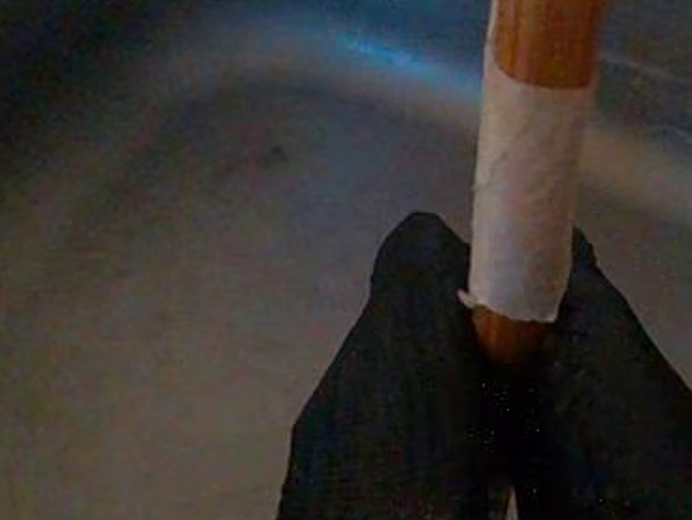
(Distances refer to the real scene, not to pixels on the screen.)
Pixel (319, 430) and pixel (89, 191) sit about 11.5 inches from each other.
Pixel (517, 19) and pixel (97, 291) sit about 11.0 inches from each other.
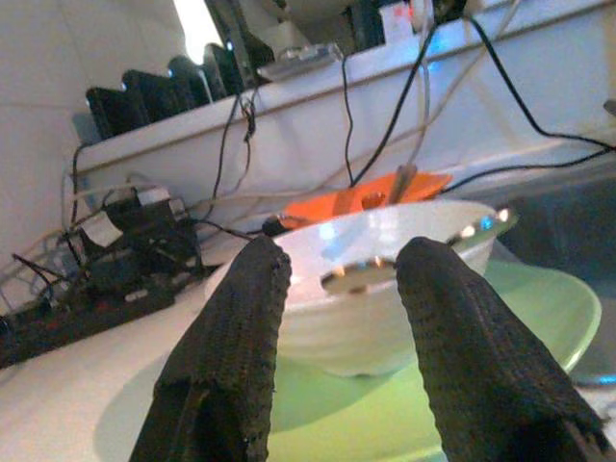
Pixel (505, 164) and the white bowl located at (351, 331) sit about 19.9 inches from each other.
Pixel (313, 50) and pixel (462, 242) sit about 17.7 inches from each other.
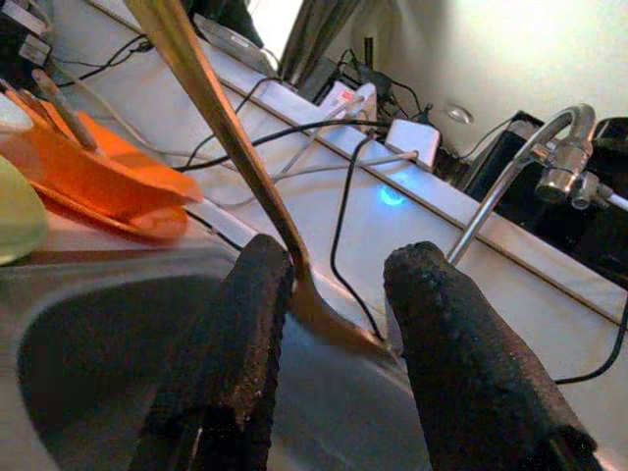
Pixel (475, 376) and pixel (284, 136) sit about 20.6 inches from each other.
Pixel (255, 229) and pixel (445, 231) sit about 10.5 inches from each other.
